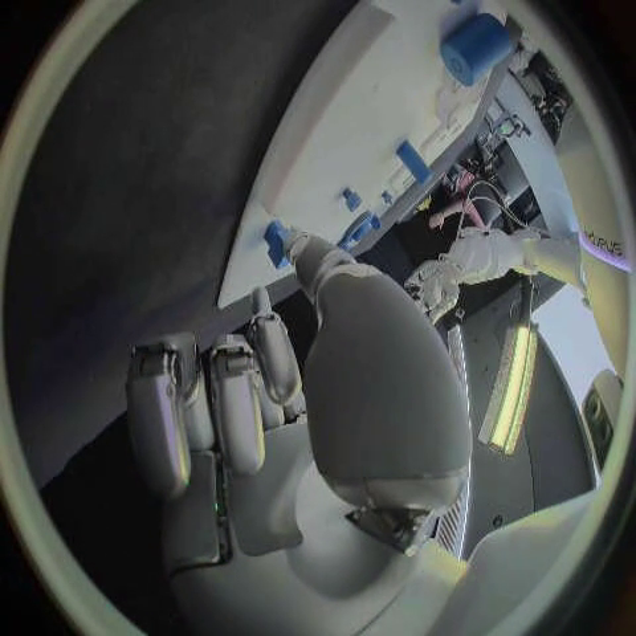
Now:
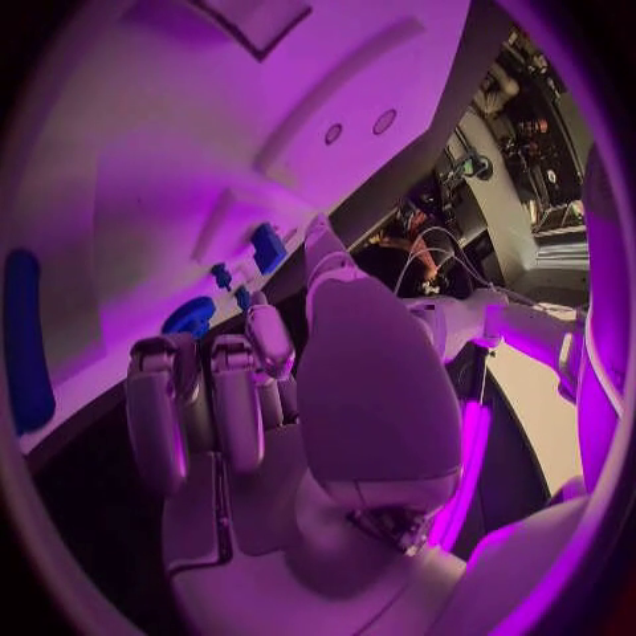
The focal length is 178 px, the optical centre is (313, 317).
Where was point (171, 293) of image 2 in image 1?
[371, 198]
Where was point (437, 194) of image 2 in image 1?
[480, 156]
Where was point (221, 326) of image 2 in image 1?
hidden
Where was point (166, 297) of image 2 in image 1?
[369, 200]
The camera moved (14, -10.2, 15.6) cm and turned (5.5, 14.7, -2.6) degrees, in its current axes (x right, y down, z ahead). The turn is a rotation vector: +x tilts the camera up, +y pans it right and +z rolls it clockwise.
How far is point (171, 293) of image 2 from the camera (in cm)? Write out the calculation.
Same point in image 1: (371, 198)
Lens distortion: too large to triangulate
Estimated depth ~ 11.4 cm
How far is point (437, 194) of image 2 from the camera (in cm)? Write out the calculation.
Same point in image 1: (480, 156)
Lens distortion: too large to triangulate
Estimated depth ~ 40.9 cm
